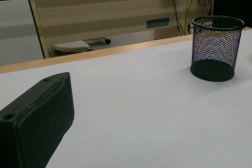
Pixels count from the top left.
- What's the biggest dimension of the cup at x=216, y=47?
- 12.6 centimeters
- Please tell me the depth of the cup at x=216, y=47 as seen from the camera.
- 32.7 centimeters
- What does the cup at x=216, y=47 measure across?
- 7.6 centimeters
